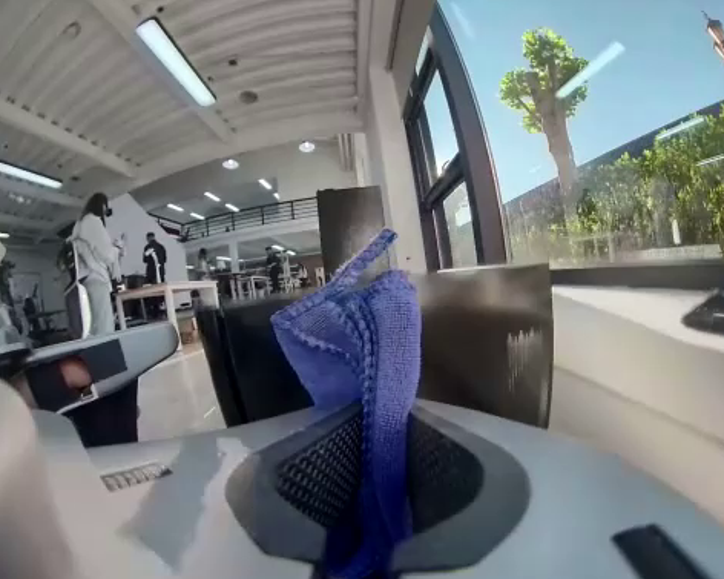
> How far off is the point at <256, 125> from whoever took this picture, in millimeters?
2904 mm
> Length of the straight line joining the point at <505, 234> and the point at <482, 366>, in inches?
39.6 in
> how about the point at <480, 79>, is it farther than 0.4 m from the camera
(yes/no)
yes
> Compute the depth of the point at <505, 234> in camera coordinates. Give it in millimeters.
961 mm
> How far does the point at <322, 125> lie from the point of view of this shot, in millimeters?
2973 mm
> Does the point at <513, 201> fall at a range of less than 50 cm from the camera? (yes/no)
no
